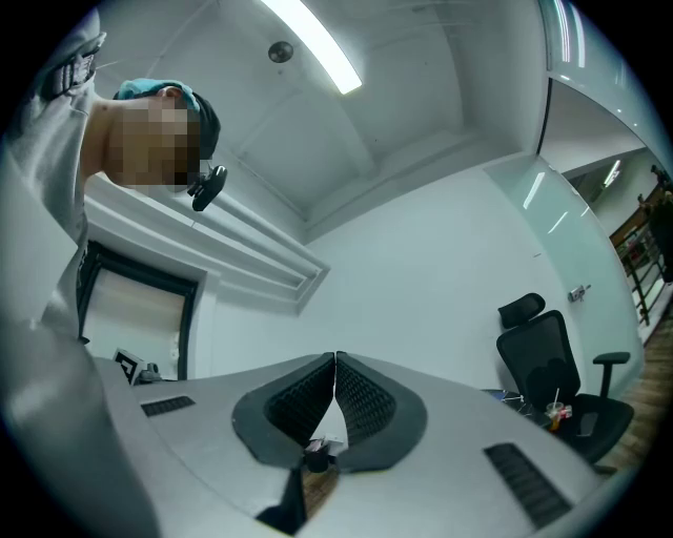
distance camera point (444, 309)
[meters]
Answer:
1.050
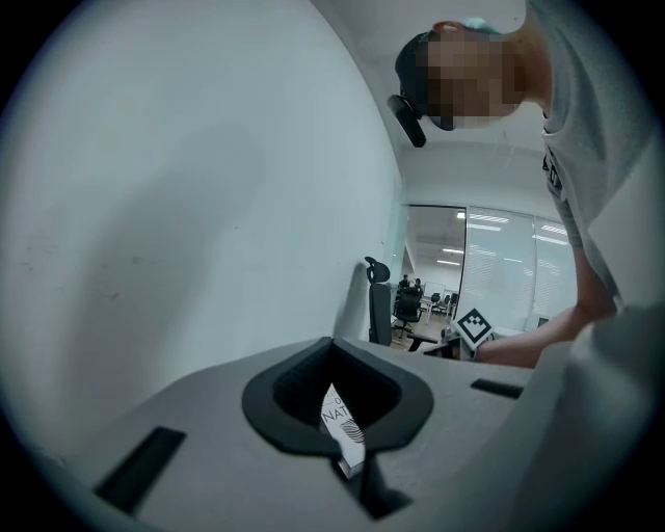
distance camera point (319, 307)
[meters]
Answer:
0.762
